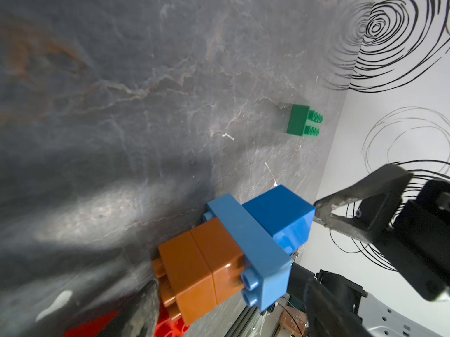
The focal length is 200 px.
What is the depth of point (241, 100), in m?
0.138
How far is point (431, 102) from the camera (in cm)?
49.0
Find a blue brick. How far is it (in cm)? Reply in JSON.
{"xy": [280, 210], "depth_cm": 12.9}
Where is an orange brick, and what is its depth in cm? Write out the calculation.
Position in the image: (224, 255)
Endpoints: (207, 264), (242, 251)
Span in the image = sqrt((242 - 207)^2 + (264 - 251)^2) = 37 px
Physical span ≈ 1.9 cm
Distance from the camera = focal length * physical span / span in the image = 200 * 1.9 / 37 = 10.3 cm
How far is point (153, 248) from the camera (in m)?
0.109
